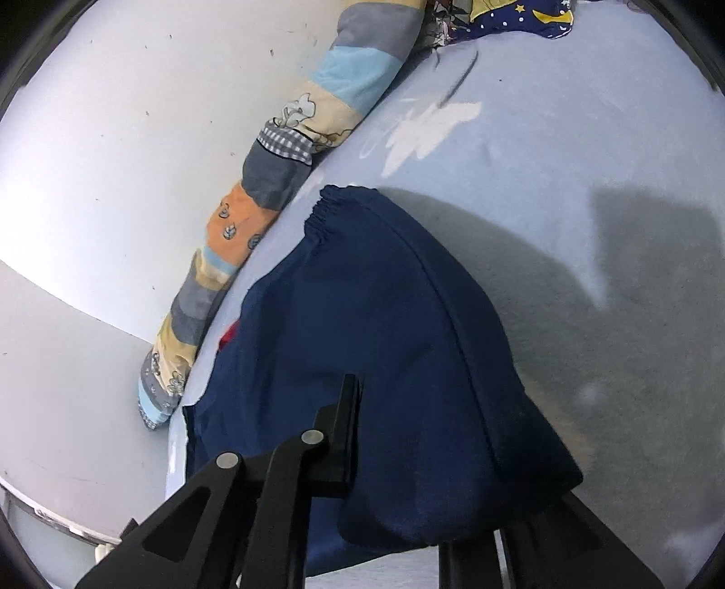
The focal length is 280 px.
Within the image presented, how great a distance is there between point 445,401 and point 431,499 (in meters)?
0.037

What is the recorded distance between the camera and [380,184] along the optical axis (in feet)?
0.832

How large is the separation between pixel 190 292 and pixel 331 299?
0.590m

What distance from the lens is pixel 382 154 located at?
280mm

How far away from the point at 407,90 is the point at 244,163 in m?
0.387

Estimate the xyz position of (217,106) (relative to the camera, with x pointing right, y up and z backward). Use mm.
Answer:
(-545, 742, -706)

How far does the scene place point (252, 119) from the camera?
0.795 meters

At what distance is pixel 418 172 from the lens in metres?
0.213

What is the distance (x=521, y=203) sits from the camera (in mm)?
129

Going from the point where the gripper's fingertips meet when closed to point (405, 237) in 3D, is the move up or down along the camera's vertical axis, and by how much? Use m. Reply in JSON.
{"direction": "up", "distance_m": 0.077}

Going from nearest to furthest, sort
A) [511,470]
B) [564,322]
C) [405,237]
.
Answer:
[511,470] → [564,322] → [405,237]

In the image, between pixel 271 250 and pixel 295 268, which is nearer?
pixel 295 268

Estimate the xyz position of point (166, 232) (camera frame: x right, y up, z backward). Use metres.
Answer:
(-0.842, 0.322, -0.917)

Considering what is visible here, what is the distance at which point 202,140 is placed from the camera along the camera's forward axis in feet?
2.519

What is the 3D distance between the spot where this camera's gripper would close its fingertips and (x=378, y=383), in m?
0.009

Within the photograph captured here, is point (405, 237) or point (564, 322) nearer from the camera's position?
point (564, 322)

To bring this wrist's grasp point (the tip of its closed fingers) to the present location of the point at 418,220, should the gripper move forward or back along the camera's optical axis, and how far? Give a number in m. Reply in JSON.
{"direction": "forward", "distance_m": 0.059}

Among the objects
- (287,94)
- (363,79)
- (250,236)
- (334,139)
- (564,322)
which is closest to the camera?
(564,322)

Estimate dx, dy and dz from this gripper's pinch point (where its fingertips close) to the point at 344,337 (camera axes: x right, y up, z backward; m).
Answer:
(-0.015, 0.019, -0.046)

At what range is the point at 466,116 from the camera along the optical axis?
19.6 centimetres

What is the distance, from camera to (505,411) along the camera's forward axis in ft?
0.247

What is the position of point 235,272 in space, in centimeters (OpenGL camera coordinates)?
(-31.9, 9.0, -62.6)

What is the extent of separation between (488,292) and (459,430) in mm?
72

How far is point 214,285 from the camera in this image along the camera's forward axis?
1.992 ft

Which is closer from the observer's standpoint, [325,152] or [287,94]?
[325,152]

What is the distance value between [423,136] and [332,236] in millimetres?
137

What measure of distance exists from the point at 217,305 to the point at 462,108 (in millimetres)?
685
